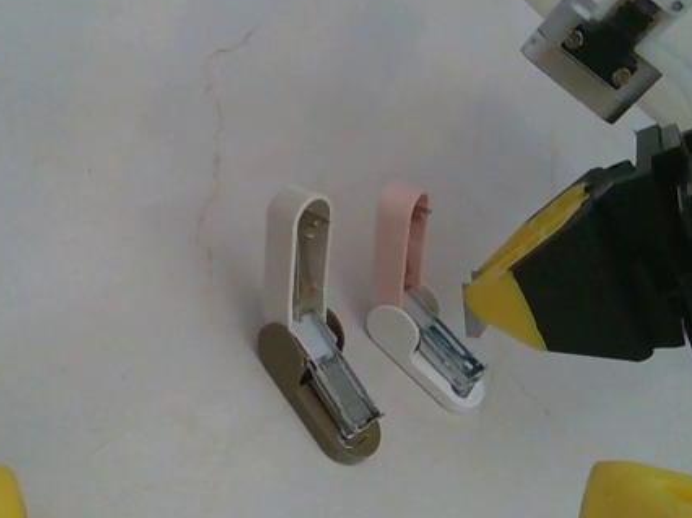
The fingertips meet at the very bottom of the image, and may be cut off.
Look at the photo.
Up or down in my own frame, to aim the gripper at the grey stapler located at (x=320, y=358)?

down

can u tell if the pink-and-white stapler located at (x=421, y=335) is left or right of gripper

right

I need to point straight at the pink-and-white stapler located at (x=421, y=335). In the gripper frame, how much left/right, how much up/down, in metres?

0.057m right and 0.087m down

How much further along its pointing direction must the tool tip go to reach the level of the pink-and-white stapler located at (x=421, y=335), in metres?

0.182m

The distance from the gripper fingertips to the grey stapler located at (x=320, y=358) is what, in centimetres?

16.5cm

